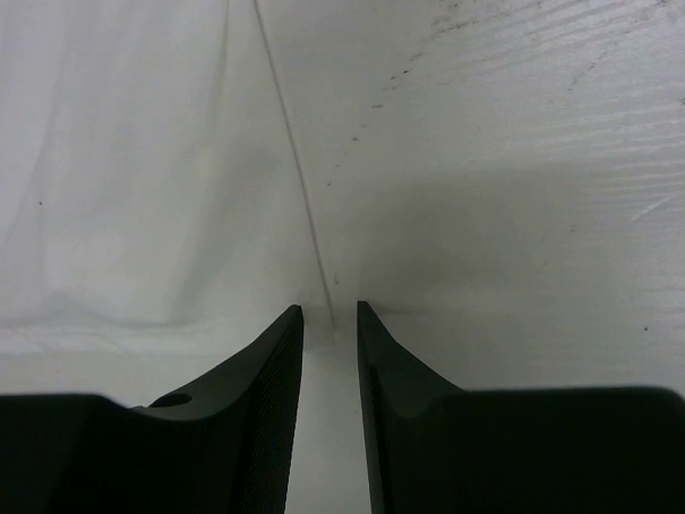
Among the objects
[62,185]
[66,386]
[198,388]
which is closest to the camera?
[198,388]

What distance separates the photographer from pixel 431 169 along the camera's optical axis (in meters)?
0.130

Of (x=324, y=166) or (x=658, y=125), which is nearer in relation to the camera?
(x=658, y=125)

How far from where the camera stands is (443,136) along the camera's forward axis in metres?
0.126

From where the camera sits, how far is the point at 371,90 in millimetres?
130

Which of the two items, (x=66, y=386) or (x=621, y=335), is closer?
(x=621, y=335)

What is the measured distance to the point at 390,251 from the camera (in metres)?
0.142

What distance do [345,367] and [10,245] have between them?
7.48 inches

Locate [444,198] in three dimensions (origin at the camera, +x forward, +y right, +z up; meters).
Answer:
(0.130, 0.030, 0.017)

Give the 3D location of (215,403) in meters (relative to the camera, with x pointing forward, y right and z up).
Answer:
(0.071, -0.020, -0.023)

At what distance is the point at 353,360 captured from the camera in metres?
0.159

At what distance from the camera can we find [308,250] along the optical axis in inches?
6.08

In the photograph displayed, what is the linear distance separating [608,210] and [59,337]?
0.253m

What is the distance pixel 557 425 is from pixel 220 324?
16.4 cm

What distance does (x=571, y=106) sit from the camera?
111 millimetres

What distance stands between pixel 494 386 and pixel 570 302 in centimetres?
3.6

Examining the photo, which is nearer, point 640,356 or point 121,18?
point 640,356

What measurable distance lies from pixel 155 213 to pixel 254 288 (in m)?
0.052

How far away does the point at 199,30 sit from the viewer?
14.8 cm

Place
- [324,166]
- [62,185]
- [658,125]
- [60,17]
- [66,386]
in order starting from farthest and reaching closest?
[66,386]
[62,185]
[60,17]
[324,166]
[658,125]

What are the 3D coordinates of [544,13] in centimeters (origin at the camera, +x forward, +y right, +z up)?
(10.8, 5.0, 6.0)

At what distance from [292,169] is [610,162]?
0.302ft

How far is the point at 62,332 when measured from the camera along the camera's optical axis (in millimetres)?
229
